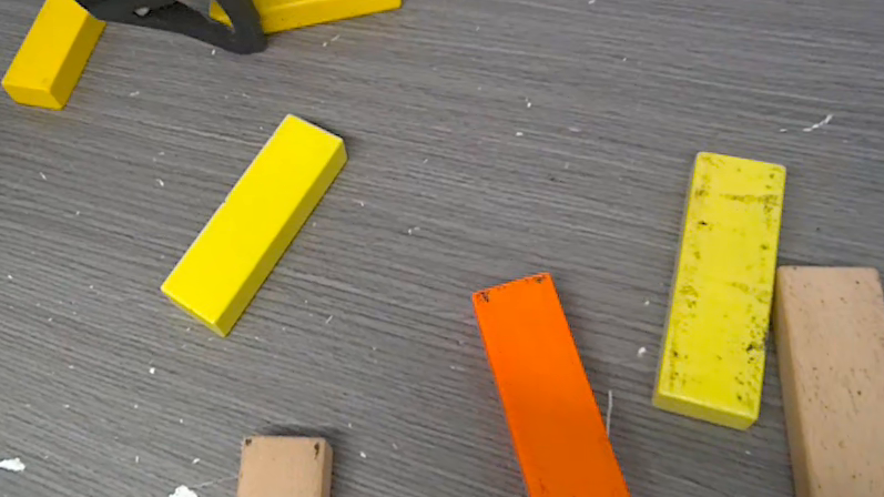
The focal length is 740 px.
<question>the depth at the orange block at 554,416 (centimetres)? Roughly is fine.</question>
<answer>24 cm.</answer>
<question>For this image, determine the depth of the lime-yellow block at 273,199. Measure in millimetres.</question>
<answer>301 mm.</answer>
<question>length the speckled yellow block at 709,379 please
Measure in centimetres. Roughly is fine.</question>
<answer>9 cm.</answer>
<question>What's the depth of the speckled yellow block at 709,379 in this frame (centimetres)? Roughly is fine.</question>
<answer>24 cm.</answer>
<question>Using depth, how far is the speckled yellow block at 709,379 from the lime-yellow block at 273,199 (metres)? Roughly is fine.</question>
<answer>0.17 m.</answer>
